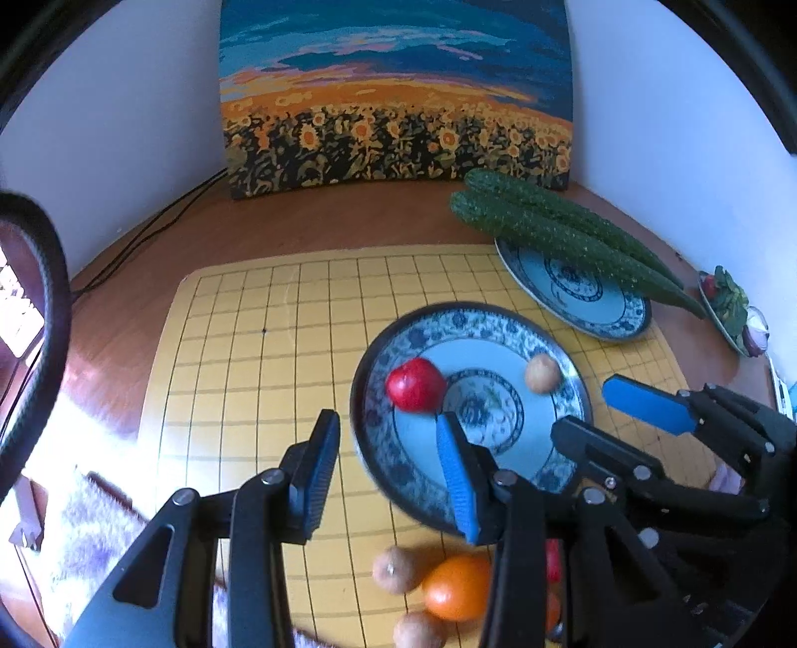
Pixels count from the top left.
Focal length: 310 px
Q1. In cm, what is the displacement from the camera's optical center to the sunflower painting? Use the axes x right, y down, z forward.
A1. [-5.0, -28.6, 26.3]

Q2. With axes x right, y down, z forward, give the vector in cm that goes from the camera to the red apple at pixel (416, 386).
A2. [1.5, 2.3, 14.9]

